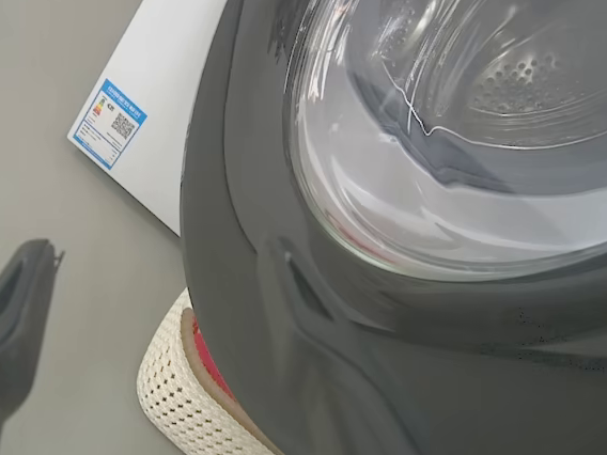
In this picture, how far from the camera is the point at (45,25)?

Approximately 72.0 centimeters.

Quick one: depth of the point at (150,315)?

About 61.1 centimeters.

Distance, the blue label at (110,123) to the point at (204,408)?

It comes to 32.9 centimeters.

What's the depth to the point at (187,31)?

Looks like 49.5 centimeters.

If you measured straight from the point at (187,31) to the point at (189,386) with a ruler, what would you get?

approx 34.8 centimeters

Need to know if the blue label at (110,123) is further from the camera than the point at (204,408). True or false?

True.

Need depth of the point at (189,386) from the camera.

The point at (189,386) sits about 49.8 centimeters away.

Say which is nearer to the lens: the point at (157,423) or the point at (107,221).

The point at (157,423) is closer to the camera.

